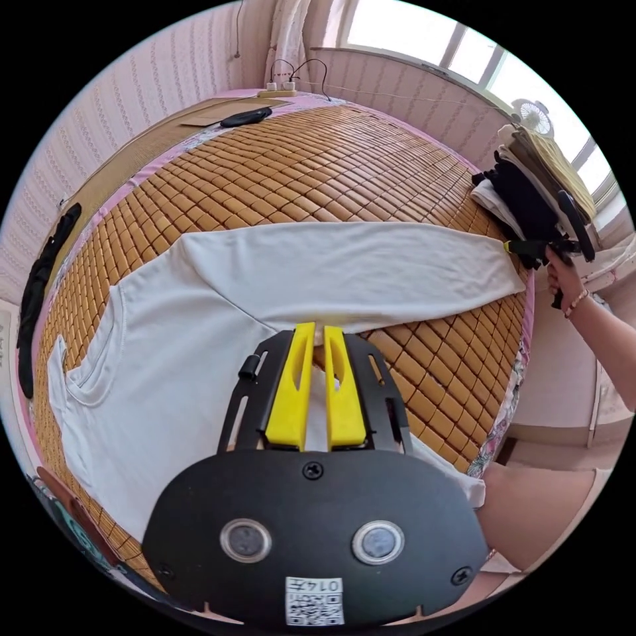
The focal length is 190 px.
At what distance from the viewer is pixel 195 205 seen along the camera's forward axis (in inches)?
9.55

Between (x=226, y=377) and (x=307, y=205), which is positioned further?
(x=307, y=205)

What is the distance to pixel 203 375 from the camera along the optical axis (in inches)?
6.96

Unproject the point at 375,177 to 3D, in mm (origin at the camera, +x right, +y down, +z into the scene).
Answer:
(115, -303, 305)

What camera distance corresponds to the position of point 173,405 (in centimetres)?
16.4

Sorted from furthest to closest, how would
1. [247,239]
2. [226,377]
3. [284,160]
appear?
[284,160]
[247,239]
[226,377]

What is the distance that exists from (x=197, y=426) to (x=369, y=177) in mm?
491

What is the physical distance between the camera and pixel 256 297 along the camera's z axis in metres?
0.206

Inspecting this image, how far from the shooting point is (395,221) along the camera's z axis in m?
0.265

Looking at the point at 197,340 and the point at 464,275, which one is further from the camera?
the point at 464,275

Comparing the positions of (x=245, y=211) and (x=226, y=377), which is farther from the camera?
(x=245, y=211)

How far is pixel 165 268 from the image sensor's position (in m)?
0.200

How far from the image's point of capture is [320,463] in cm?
4.7

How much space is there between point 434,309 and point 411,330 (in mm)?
51

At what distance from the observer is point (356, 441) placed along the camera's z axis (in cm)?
5.9

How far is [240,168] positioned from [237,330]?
339 millimetres

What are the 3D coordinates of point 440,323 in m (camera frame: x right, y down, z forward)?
(0.170, 0.000, 0.231)

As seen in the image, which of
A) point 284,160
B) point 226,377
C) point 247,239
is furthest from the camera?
point 284,160

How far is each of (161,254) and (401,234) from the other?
374 millimetres

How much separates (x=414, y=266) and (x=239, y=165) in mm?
393

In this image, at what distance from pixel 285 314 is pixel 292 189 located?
0.753ft

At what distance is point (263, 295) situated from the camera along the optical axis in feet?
0.681

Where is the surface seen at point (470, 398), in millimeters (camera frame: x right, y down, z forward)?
(224, 111, 210)
